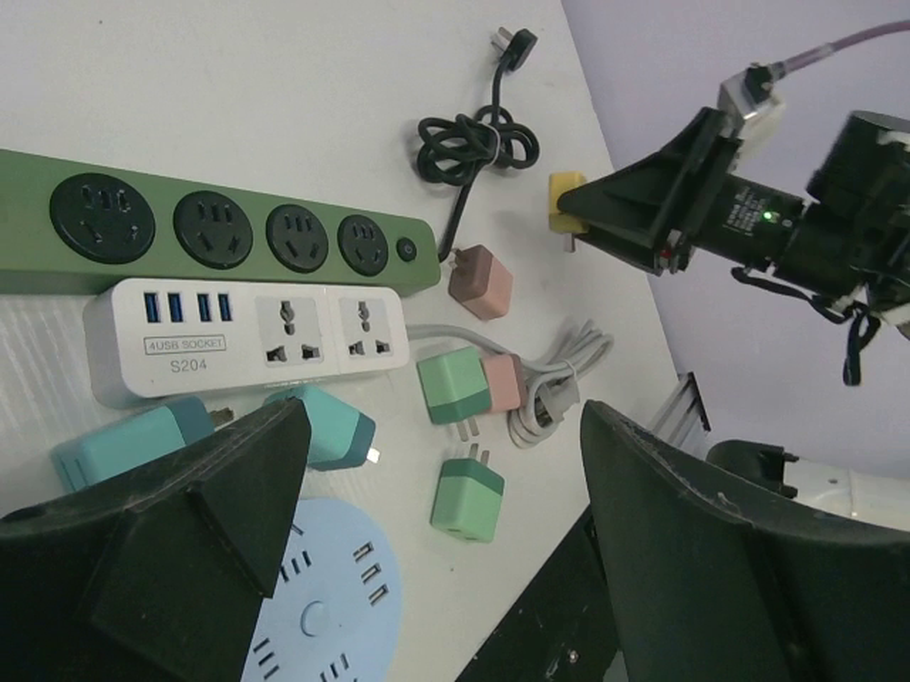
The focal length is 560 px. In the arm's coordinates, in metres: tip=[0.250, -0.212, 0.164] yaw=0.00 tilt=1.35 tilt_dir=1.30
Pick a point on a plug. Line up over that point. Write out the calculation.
Plug: pixel (343, 429)
Where the gripper would land: (180, 454)
Offset right in the image ~ 0.058 m
Offset up in the image ~ 0.016 m
Image right, in the arm's axes = (cos(yaw), sin(yaw)) = (cos(0.00), sin(0.00)) = (1.000, 0.000)
Image up, in the arm's axes = (-sin(yaw), cos(yaw)) = (0.000, 1.000)
Move = offset right * image right + offset up * image up = 0.058 * (1.000, 0.000) + 0.016 * (0.000, 1.000) = (0.058, 0.016) m
Target = tip + move = (0.250, -0.212) + (0.058, 0.016) = (0.308, -0.196) m
Distance to move = sqrt(0.058**2 + 0.016**2) = 0.060 m
Lined up to begin with (within 0.02 m)? 0.060 >= 0.02, so no
